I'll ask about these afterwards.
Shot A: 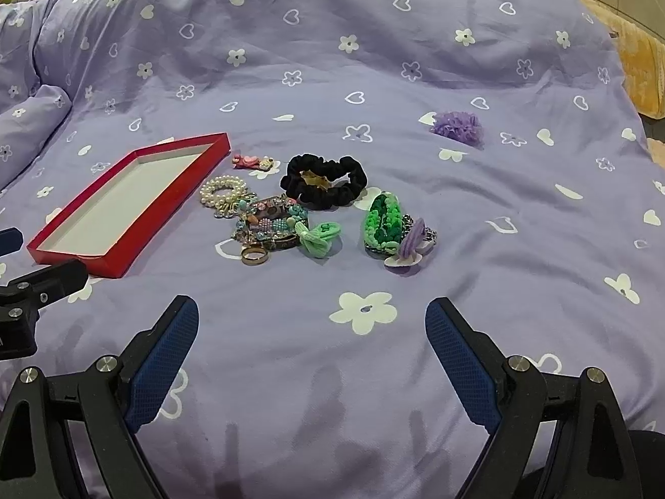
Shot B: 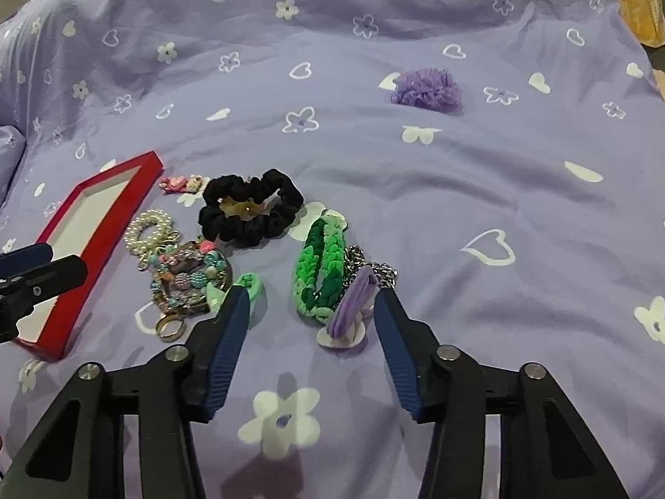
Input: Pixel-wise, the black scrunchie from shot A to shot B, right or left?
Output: Left.
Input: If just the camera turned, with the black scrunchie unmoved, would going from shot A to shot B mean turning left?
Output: No.
